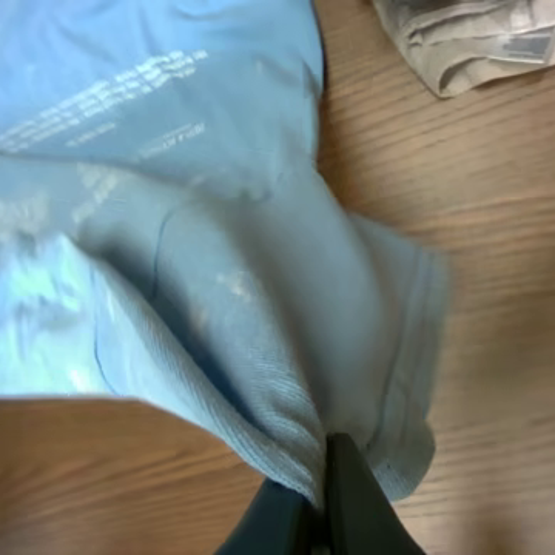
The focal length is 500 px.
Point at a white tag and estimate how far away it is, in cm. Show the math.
Position in the image: (528, 47)
Endpoints: (494, 45), (552, 45)
Span in the image = 552 − 494 = 58 px
Actual span ≈ 3.6 cm
Distance from the camera = focal length × actual span / span in the image = 500 × 3.6 / 58 = 31.0 cm
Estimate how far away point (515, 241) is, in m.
0.362
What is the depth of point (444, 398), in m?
0.390
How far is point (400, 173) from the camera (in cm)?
38.1
